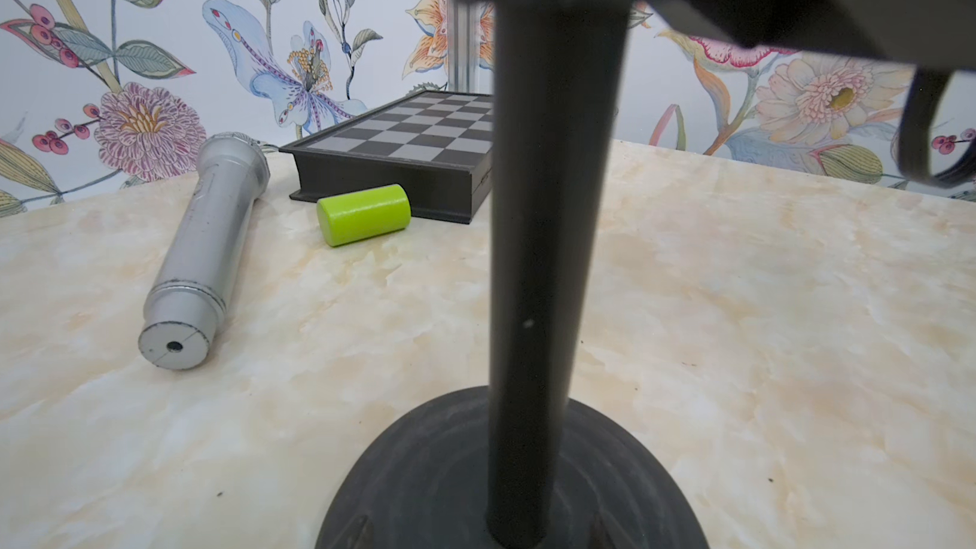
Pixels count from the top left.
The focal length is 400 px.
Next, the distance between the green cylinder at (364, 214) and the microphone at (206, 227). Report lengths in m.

Approximately 0.089m

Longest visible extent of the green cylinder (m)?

Approximately 0.060m

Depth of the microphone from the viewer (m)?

Approximately 0.223m

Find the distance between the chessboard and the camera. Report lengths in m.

Approximately 0.355m

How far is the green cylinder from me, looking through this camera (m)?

Approximately 0.269m

